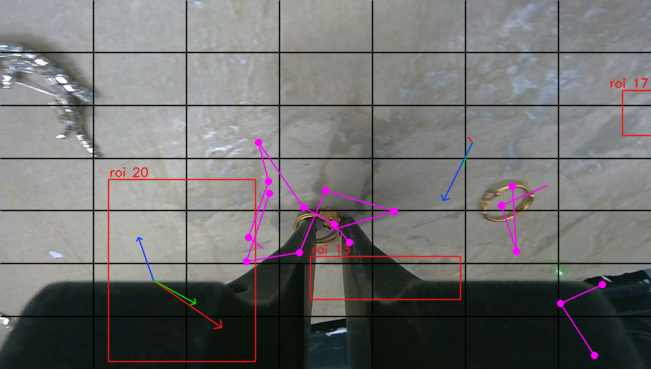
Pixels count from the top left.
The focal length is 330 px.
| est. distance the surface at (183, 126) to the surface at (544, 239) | 7 in |
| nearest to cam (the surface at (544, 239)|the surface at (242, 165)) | the surface at (242, 165) |
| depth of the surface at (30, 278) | 7 in |
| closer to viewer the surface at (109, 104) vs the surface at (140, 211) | the surface at (109, 104) |
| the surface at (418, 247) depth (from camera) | 6 in |
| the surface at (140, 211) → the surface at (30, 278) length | 3 in |
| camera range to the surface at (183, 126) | 5 in |
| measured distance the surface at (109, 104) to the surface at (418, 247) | 6 in |
